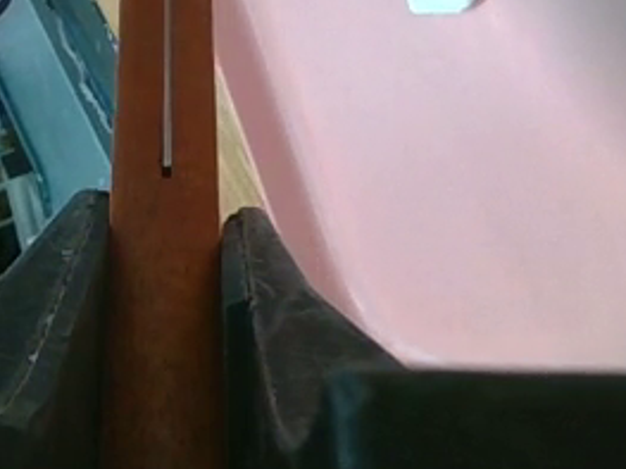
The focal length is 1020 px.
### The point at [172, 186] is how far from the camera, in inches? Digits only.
5

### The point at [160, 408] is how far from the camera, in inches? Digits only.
4

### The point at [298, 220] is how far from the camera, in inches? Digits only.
12

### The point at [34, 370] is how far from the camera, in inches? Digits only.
3

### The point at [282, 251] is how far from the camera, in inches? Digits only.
5

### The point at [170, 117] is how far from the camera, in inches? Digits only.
5

